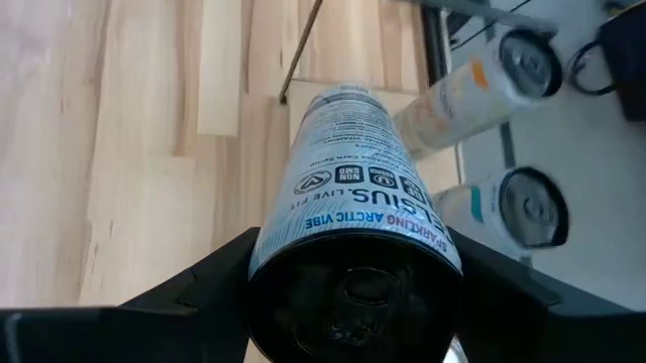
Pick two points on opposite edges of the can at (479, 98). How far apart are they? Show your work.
True size ≈ 5.3 cm
Edges: (463, 65), (493, 126)
Size in the image = sqrt((493 - 463)^2 + (126 - 65)^2) = 68 px
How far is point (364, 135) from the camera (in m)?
0.111
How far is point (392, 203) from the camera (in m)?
0.078
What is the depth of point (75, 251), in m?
0.294
